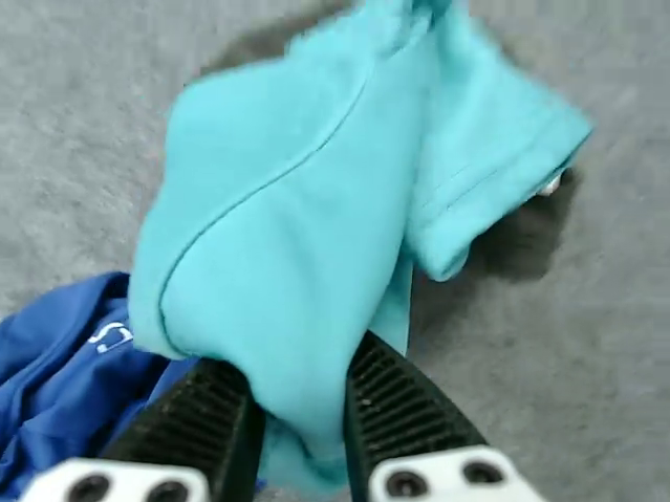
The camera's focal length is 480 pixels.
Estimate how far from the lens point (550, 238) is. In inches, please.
Looks like 9.5 in.
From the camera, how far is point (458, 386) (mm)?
Around 235 mm.
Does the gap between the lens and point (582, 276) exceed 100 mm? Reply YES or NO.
YES.
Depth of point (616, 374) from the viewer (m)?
Point (616, 374) sits about 0.235 m away.
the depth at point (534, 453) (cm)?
The camera is 23.3 cm from point (534, 453).
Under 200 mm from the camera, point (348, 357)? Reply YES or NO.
YES.
